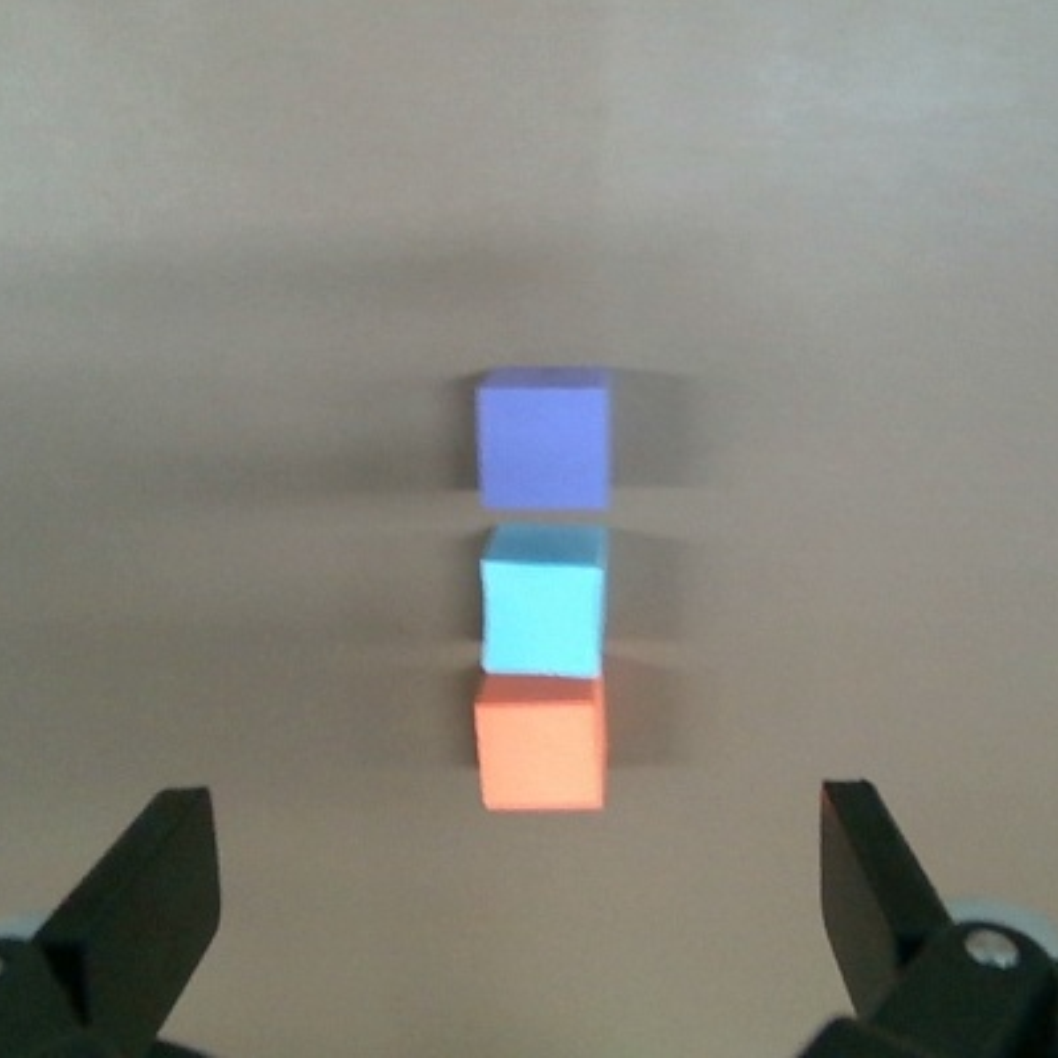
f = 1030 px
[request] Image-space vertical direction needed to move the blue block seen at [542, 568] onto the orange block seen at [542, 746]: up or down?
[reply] Down
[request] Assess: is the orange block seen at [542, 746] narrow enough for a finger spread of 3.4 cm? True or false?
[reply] False
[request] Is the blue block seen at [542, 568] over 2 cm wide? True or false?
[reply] True
